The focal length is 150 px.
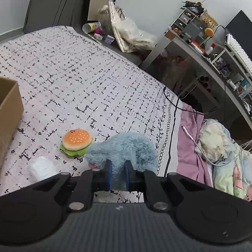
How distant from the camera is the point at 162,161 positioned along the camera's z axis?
1.209 feet

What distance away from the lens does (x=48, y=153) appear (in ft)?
0.76

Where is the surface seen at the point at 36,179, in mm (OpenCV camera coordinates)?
(-133, 80, 176)

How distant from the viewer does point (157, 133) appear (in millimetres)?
409

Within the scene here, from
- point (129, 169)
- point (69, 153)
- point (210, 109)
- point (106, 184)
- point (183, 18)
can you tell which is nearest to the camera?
point (106, 184)

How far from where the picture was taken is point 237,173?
0.44m

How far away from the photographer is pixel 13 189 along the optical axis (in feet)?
0.54

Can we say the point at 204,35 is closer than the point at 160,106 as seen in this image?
No

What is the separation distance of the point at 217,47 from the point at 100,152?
993mm

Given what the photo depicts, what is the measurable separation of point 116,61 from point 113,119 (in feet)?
0.99

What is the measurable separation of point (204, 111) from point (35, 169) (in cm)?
116.2

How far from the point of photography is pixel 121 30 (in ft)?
2.18

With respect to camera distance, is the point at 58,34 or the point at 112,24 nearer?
the point at 58,34

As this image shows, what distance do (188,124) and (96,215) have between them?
1.873 ft

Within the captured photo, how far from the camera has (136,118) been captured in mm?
397

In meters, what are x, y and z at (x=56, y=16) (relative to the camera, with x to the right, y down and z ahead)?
(-0.606, -1.008, 0.909)
